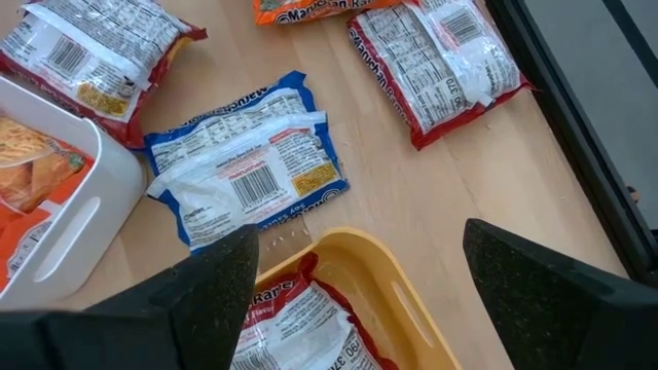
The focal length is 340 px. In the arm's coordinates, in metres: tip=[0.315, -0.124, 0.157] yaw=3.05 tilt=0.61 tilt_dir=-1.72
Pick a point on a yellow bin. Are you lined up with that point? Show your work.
Yellow bin: pixel (380, 269)
Where the gripper would land, going straight down: (335, 256)
Error right in the picture ~ 0.030 m
Error up in the picture ~ -0.009 m
Picture right, in the arm's axes = (cos(yaw), sin(yaw)) = (cos(3.05), sin(3.05)) = (-0.996, 0.091)
Picture up, in the arm's axes = (-sin(yaw), cos(yaw)) = (-0.091, -0.996)
Move = error right * picture right + error up * picture up = 0.030 * (-0.996, 0.091) + (-0.009) * (-0.091, -0.996) = (-0.029, 0.012) m
New position = tip + move = (0.315, -0.124) + (-0.029, 0.012) = (0.286, -0.112) m
Distance to move = sqrt((-0.029)**2 + 0.012**2) = 0.031 m
Lined up (within 0.02 m)? 0.031 >= 0.02, so no
